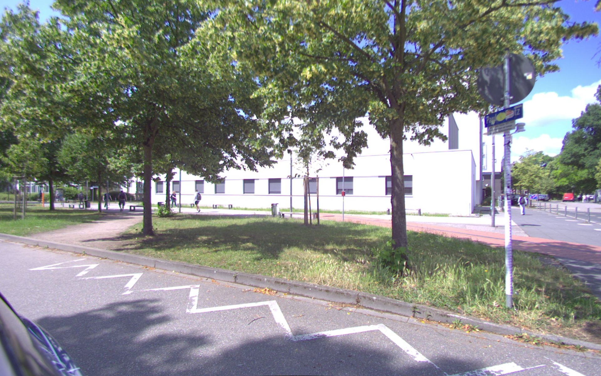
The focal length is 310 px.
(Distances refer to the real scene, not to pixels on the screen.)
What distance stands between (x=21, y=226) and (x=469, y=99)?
1484 cm

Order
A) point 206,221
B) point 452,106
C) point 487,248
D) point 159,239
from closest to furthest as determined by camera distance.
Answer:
point 452,106, point 487,248, point 159,239, point 206,221

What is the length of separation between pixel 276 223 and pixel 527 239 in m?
8.98

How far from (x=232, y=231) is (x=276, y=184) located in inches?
738

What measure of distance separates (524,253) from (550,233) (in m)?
5.52

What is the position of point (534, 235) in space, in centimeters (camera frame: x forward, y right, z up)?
(1067, 817, -161)

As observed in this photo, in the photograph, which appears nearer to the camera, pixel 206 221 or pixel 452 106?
pixel 452 106

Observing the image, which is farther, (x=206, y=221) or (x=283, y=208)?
(x=283, y=208)

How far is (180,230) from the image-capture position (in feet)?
37.8

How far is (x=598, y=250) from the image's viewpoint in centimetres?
778

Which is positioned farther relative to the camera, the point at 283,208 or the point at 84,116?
the point at 283,208

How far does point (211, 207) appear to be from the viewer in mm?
33585

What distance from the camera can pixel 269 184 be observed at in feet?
99.8

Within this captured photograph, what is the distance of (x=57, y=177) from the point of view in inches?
964

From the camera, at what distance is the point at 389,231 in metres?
11.3

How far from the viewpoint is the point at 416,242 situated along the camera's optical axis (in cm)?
891

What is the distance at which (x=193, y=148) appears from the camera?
1128 centimetres

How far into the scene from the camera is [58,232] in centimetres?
1077

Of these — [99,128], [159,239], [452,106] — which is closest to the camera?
[452,106]

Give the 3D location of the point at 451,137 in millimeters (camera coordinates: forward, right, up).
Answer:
(5443, 2713, 834)

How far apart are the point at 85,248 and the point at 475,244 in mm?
9560

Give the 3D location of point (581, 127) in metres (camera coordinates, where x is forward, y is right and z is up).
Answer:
(53.93, 49.37, 10.00)

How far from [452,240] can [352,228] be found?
4058 mm
